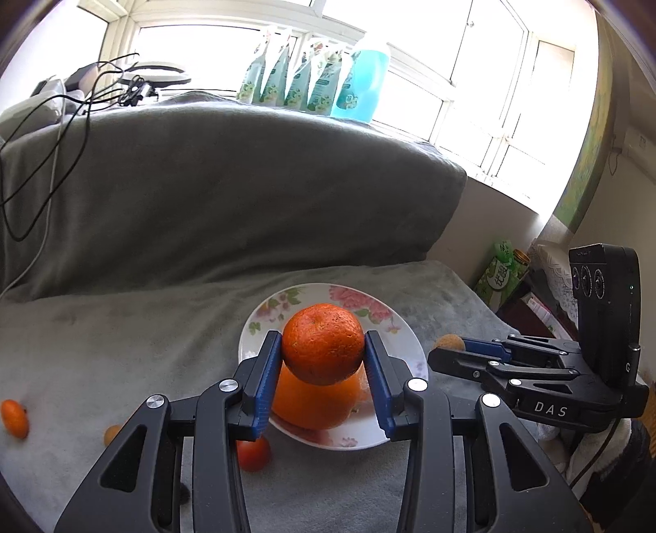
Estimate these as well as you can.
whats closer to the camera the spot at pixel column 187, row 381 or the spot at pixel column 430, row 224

the spot at pixel column 187, row 381

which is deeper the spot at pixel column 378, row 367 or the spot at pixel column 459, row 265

the spot at pixel column 459, row 265

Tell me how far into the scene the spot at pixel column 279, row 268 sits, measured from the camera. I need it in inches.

13 inches

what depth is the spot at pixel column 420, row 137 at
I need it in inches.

47 inches

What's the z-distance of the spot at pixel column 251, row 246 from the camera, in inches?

12 inches

